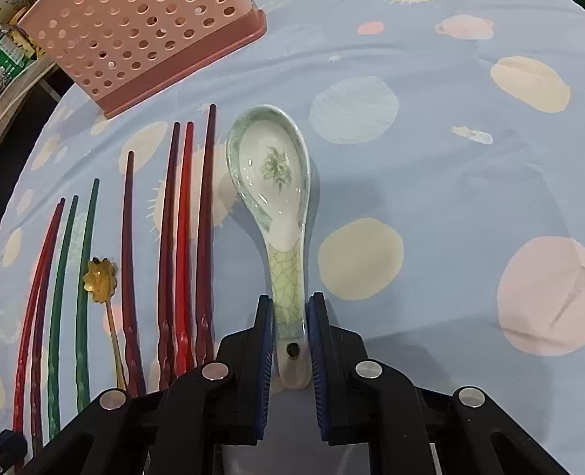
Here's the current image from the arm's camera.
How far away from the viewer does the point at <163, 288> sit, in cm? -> 16.0 centimetres
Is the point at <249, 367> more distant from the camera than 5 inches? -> no
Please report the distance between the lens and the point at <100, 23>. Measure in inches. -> 7.8 inches
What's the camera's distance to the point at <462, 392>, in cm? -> 6.3 centimetres
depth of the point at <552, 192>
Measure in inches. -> 4.2 inches
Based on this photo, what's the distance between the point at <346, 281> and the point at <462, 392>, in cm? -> 7.1 centimetres
